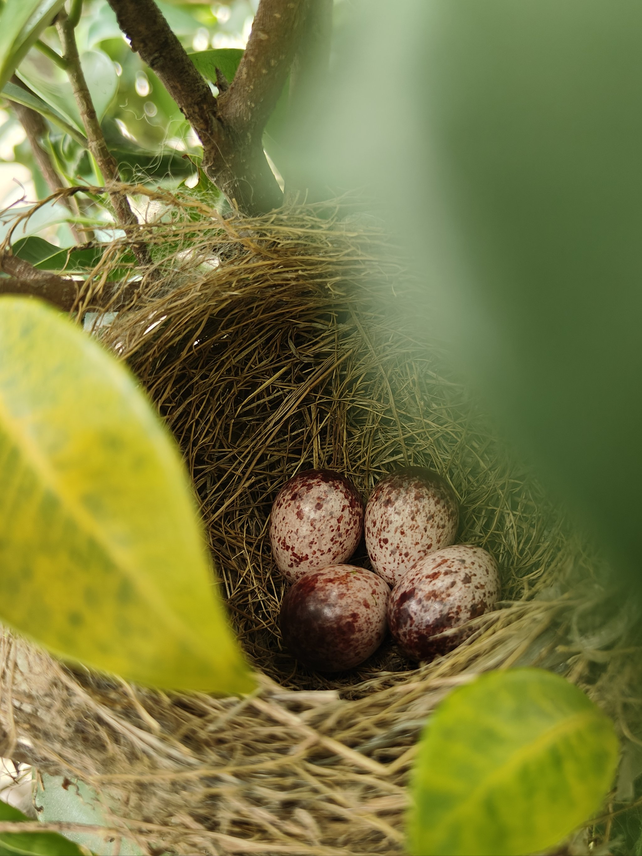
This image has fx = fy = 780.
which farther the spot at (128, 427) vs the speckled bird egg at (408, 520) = speckled bird egg at (408, 520)
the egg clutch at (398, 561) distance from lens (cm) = 14.5
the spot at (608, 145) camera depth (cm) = 5.7
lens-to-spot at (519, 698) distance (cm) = 6.9
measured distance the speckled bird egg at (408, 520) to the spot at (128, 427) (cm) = 9.4
